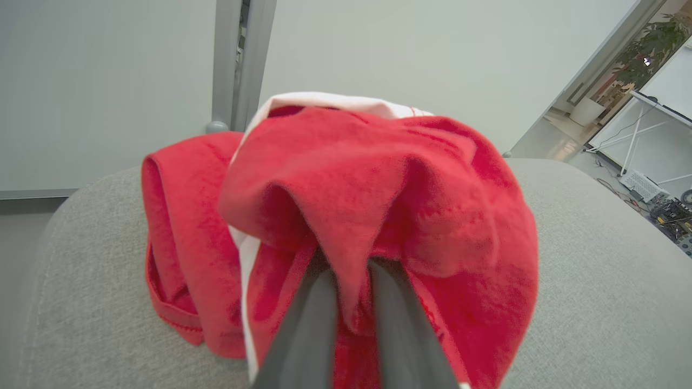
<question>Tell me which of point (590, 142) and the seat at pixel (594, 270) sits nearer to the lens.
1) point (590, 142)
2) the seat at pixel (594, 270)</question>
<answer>2</answer>
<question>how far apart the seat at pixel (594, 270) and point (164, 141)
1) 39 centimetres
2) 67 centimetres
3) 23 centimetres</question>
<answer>2</answer>
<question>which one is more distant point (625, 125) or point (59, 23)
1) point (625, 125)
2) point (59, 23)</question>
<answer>1</answer>
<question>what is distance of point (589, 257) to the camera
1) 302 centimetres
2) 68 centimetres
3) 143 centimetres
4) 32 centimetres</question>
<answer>4</answer>
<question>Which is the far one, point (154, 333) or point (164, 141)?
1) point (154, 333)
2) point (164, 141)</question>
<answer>2</answer>
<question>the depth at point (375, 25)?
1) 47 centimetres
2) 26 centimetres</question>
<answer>1</answer>
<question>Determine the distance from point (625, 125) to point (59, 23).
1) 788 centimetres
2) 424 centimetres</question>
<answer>2</answer>
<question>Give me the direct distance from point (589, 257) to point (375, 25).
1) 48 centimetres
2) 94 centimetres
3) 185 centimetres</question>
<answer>1</answer>
